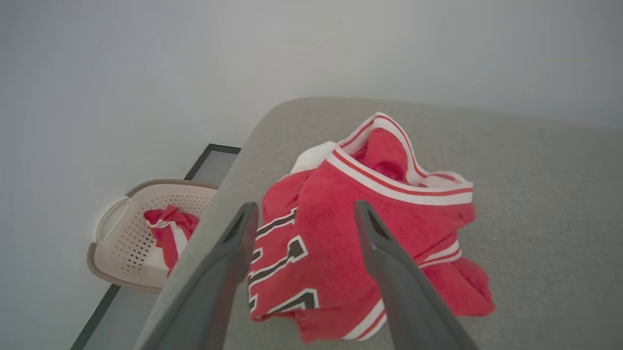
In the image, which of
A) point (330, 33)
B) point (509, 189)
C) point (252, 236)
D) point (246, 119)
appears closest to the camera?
point (252, 236)

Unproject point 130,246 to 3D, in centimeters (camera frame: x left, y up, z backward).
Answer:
(44.1, -14.9, -56.4)

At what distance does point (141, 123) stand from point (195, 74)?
0.608ft

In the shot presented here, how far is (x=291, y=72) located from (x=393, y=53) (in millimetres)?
224

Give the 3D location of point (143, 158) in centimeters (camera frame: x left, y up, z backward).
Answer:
(42.4, 6.8, -58.7)

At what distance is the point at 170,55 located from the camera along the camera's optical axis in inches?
23.20

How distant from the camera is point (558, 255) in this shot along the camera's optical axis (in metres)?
0.20

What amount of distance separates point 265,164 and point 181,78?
19.80 inches

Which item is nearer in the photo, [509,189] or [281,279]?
[281,279]

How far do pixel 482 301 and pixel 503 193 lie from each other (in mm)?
144

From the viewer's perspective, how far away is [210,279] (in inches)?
2.67

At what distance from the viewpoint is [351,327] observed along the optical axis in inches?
6.28

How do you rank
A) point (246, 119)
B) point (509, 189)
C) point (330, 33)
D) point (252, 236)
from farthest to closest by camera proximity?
point (246, 119)
point (330, 33)
point (509, 189)
point (252, 236)

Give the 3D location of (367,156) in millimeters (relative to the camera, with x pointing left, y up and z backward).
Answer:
(-50, 26, -212)

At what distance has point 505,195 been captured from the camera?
0.811ft

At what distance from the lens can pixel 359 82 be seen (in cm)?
52.9

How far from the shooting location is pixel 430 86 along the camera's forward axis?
49.7 centimetres

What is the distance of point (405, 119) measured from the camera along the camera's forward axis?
351 millimetres

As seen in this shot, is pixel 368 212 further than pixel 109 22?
No

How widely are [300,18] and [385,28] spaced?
0.539ft

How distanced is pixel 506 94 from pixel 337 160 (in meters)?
0.50

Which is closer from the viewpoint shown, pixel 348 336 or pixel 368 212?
pixel 368 212

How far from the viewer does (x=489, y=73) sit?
44.8 centimetres
